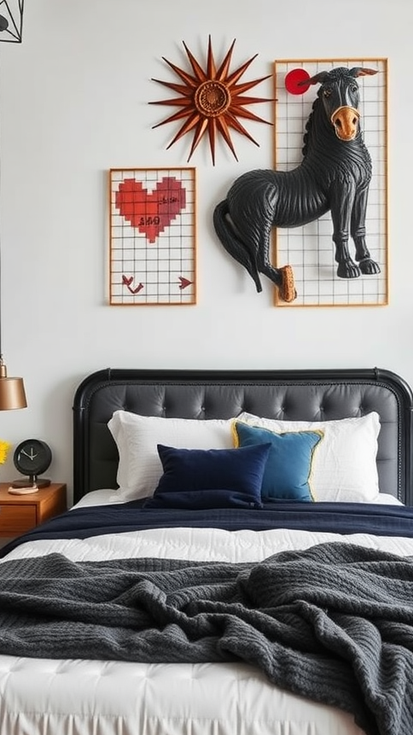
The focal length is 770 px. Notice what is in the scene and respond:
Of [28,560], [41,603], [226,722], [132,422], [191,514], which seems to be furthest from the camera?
[132,422]

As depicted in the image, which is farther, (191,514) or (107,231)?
(107,231)

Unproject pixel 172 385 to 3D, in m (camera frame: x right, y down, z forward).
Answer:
(-0.16, 0.08, 3.57)

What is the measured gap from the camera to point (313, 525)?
2.65 metres

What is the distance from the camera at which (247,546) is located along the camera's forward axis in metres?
2.40

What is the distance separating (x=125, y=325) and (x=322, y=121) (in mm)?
1316

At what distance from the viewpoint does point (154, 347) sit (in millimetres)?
3668

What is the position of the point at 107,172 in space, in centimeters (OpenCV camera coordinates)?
(-47, -93, 366)

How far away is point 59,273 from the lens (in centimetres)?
369

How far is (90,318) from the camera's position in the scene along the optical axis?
145 inches

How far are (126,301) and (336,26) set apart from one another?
1624 mm

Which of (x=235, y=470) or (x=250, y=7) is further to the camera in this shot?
(x=250, y=7)

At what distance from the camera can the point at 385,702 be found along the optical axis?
140cm

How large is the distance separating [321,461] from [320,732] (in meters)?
1.75

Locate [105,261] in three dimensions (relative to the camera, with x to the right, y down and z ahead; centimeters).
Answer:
(-48, -51, 367)

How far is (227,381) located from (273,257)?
63 centimetres

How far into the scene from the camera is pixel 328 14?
11.8 feet

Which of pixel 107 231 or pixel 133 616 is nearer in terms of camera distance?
pixel 133 616

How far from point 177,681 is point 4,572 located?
0.76m

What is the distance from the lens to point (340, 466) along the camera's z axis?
3.15 m

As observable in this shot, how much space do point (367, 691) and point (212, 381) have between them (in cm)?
223

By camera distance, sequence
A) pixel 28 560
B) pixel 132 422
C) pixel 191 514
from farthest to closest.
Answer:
pixel 132 422 > pixel 191 514 > pixel 28 560

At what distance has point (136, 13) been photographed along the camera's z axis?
143 inches
